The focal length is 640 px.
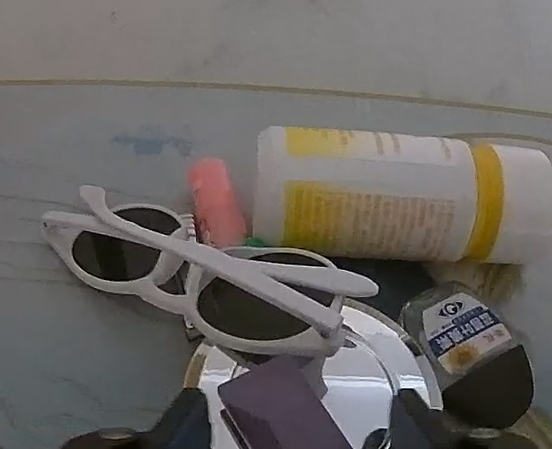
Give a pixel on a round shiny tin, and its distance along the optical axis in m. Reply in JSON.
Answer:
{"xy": [365, 368], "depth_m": 0.180}

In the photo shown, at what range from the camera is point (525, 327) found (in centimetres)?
22.4

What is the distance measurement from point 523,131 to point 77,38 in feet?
0.767

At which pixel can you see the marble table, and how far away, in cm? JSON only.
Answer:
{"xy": [306, 7], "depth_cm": 34.9}

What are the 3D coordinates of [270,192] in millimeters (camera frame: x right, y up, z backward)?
(-2, 10, -208)

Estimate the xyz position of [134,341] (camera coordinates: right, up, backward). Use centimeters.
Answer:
(-4.8, -3.9, -20.9)

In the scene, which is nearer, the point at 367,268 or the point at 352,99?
the point at 367,268

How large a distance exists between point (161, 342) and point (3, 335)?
0.056 metres

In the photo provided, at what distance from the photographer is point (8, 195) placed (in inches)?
9.68

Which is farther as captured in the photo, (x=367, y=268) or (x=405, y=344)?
(x=367, y=268)

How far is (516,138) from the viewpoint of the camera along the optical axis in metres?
0.293

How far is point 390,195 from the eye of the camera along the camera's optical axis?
207 mm

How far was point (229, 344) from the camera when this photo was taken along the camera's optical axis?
0.590ft

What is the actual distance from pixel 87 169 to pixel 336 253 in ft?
0.367

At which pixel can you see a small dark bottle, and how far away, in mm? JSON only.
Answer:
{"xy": [473, 357], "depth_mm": 196}

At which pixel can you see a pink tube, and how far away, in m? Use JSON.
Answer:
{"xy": [217, 199], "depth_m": 0.233}

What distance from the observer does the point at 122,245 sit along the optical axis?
0.224 m

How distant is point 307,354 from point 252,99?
0.155 metres

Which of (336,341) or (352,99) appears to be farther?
(352,99)

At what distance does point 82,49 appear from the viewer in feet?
1.021

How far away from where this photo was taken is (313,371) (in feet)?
0.561
